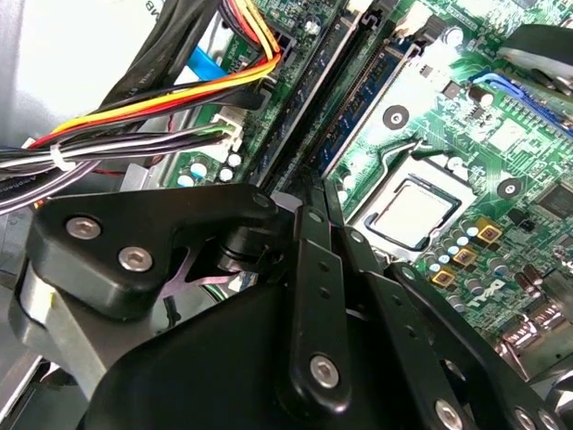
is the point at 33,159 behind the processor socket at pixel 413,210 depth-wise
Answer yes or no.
no
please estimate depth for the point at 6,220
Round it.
15 cm
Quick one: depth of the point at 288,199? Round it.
14 cm
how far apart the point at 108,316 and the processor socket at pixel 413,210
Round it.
16 cm
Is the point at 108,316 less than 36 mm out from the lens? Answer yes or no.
no
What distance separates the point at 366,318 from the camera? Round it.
9 cm
